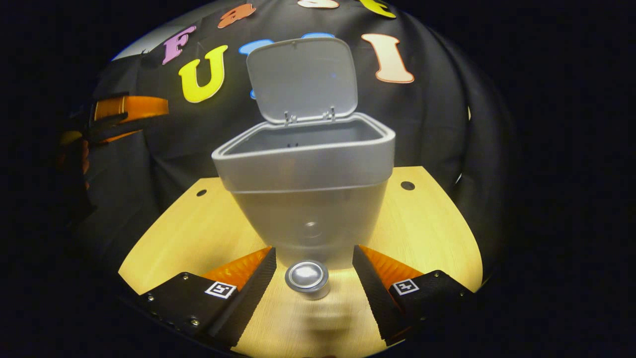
### The surface at (296, 130) is how far from the camera? Report lengths in centimetres. Digits only.
28.7

### Guess how far the surface at (223, 94) is from the lens. Report lengths in centimetres. Digits only.
43.8

### Can you tell me whether the surface at (276, 280) or the surface at (244, 282) is closer to the camera?
surface at (244, 282)

